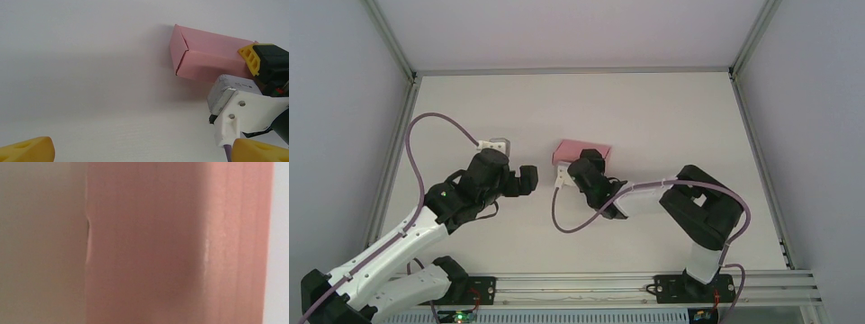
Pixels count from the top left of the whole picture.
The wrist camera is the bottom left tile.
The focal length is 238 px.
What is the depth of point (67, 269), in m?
0.115
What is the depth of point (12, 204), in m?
0.089
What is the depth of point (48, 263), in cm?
10.6
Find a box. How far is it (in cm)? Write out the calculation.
Location: (174, 237)
Edge pixels: (88, 247), (268, 250)
Size in the image = √((268 − 88)² + (250 − 247)²) = 180 px
Physical size ≈ 4.0 cm
Distance = focal length × physical size / size in the image = 238 × 4.0 / 180 = 5.3 cm
